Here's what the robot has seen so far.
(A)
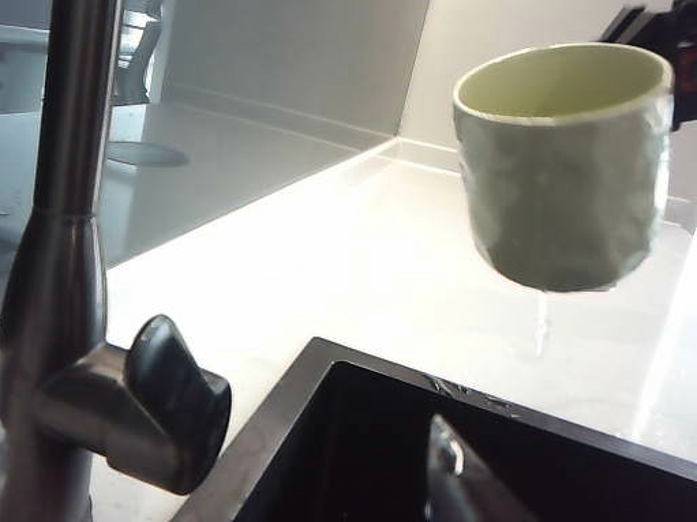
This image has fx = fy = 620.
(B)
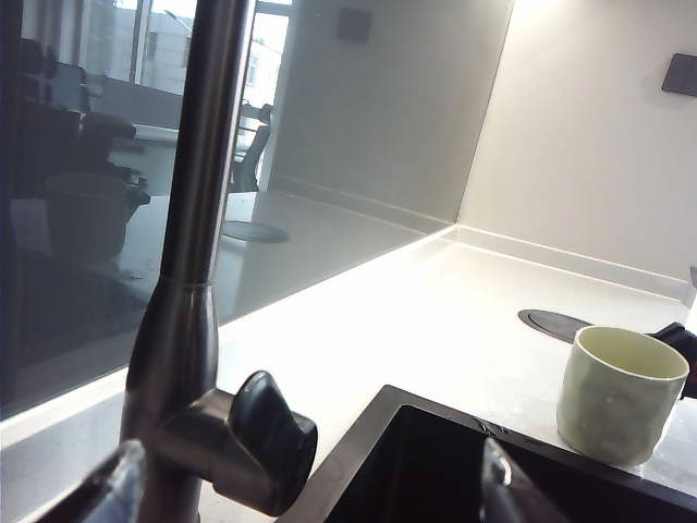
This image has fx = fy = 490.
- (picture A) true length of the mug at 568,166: 12.2cm
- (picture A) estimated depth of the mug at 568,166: 26.4cm
